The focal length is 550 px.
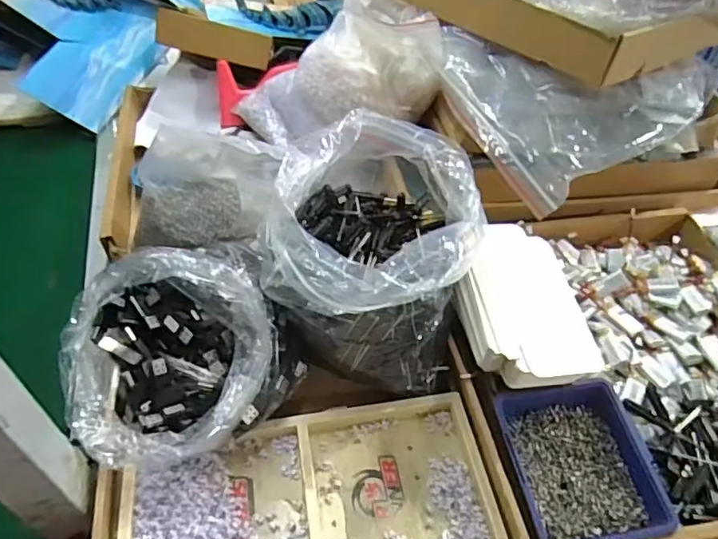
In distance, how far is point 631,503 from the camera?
494mm

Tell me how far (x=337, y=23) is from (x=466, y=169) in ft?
1.139

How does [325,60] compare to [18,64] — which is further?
[18,64]

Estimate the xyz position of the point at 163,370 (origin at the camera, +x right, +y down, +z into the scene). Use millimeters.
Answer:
(-189, 97, 540)

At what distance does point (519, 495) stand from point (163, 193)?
0.490 metres

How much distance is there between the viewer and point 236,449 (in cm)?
53.6

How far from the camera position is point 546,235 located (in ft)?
2.245

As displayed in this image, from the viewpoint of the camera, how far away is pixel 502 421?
0.518 meters

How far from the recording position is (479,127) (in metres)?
0.637

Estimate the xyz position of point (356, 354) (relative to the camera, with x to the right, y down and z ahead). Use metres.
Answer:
(-0.003, 0.080, 0.526)

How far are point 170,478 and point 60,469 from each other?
0.355ft

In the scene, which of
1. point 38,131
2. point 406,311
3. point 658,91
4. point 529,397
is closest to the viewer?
point 406,311

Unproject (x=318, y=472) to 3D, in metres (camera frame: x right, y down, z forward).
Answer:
(-0.038, 0.192, 0.531)

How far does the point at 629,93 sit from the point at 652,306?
250 mm

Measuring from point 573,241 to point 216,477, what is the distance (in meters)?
0.491

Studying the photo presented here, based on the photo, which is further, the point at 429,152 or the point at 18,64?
the point at 18,64

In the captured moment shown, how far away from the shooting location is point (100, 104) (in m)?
0.886

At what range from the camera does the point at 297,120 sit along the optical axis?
75.4 cm

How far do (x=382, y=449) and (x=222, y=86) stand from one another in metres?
0.573

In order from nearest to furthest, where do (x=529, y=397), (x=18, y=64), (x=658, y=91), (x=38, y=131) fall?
(x=529, y=397) < (x=658, y=91) < (x=38, y=131) < (x=18, y=64)

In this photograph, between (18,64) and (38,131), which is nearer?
(38,131)

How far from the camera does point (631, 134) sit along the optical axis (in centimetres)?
64.5

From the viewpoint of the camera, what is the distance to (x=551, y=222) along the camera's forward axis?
692 millimetres
